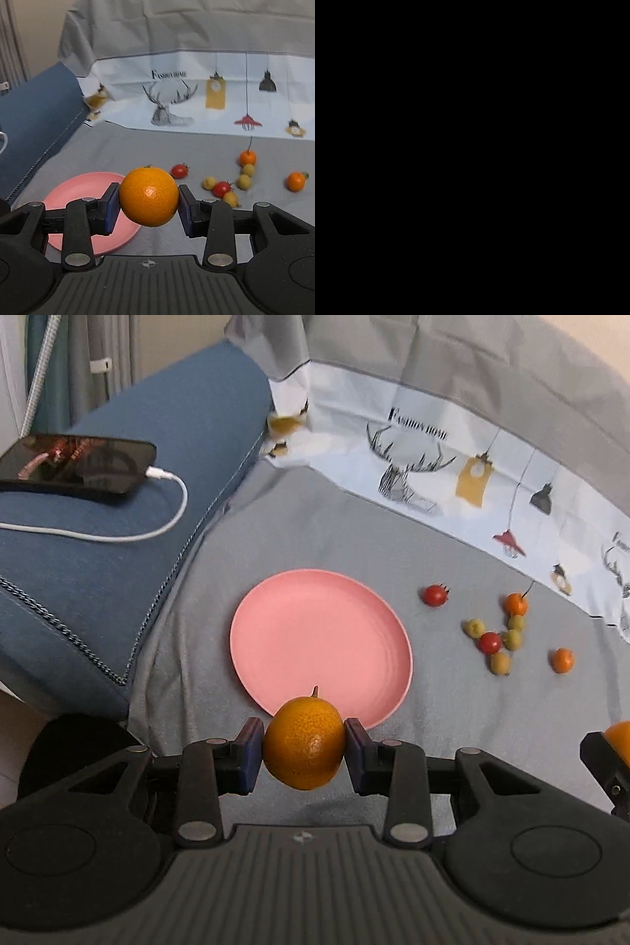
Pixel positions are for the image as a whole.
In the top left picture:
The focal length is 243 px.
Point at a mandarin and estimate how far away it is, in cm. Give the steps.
Pixel: (149, 196)
Opposite edges: (149, 166), (149, 227)
Span in pixels = 227 - 166 = 61 px
True span ≈ 3.3 cm
Depth = focal length · true span / span in pixels = 243 · 3.3 / 61 = 13.1 cm
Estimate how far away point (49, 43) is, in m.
1.011
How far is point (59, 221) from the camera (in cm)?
8.7
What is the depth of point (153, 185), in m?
0.123
